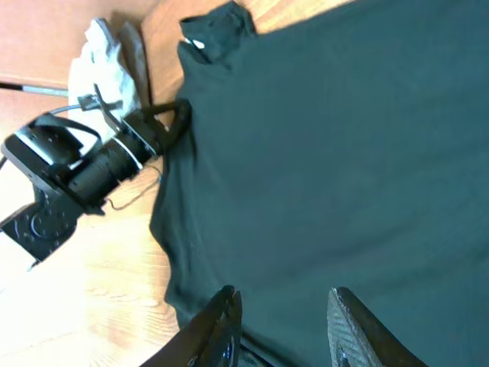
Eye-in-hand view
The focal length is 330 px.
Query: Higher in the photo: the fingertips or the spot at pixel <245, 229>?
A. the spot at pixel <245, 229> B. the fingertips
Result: A.
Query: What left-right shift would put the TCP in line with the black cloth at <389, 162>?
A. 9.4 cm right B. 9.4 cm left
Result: A.
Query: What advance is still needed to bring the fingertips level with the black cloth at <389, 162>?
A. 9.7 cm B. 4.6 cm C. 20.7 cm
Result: C.
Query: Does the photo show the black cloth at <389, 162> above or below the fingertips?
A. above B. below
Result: A.
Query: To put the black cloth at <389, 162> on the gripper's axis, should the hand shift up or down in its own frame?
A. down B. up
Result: A.
